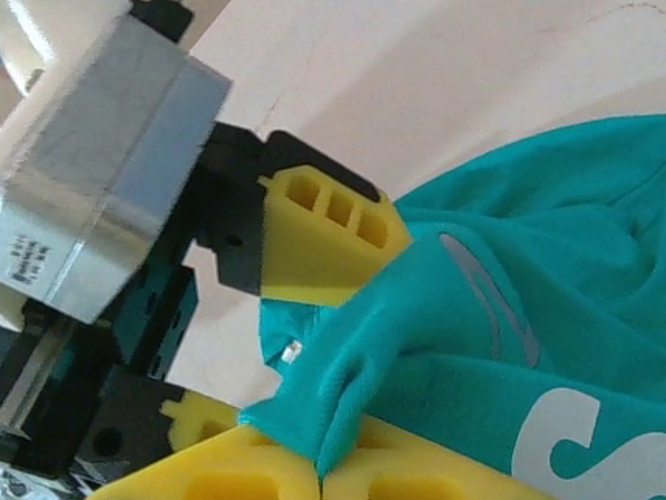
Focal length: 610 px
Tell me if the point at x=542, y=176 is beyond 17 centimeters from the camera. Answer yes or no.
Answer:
yes
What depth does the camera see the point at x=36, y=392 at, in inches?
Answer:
5.4 inches
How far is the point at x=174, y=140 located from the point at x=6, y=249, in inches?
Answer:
1.6 inches
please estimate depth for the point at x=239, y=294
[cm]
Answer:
44.8 centimeters
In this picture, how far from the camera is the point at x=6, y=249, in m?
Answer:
0.112 meters
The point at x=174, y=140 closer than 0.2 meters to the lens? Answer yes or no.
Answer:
yes
